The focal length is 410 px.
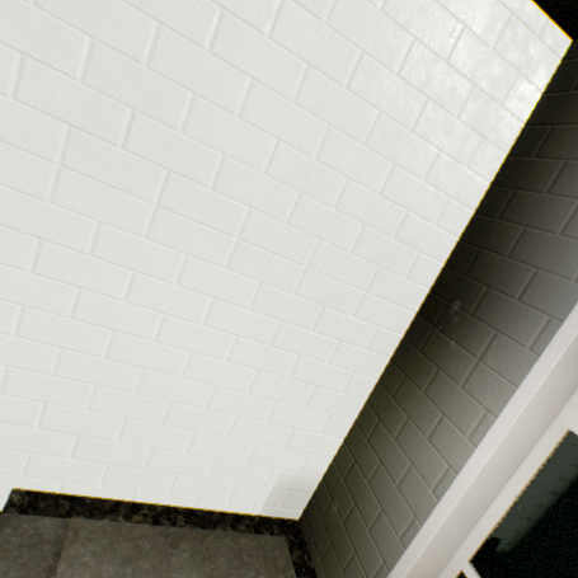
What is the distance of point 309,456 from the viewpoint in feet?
8.79

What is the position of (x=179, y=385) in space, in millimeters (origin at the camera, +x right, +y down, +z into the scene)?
(-612, 555, 2269)

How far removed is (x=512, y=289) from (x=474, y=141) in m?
0.84

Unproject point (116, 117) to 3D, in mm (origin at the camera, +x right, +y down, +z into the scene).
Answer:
(-712, -696, 1812)

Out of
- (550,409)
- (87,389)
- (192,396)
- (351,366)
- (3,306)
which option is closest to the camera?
(550,409)

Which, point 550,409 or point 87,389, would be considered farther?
point 87,389

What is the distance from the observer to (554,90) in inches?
85.4

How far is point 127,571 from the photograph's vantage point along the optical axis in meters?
2.01

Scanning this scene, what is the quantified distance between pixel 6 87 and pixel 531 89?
2.43 m

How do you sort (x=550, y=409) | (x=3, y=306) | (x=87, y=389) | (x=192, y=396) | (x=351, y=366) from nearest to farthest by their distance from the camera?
(x=550, y=409)
(x=3, y=306)
(x=87, y=389)
(x=192, y=396)
(x=351, y=366)

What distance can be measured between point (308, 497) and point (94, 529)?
4.56 ft

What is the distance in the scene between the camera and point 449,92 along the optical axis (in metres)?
2.12

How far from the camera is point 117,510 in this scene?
233cm

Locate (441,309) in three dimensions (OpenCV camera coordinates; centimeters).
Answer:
(89, 13, 232)

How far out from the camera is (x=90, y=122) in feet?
5.89

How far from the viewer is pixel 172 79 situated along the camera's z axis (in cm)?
182

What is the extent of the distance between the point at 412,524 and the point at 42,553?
1.86 m

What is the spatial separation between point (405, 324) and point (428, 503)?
1.05 m

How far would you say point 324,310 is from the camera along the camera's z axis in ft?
7.69

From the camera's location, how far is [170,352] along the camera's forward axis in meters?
2.19

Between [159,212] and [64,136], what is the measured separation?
0.45 metres

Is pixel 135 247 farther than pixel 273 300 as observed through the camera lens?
No
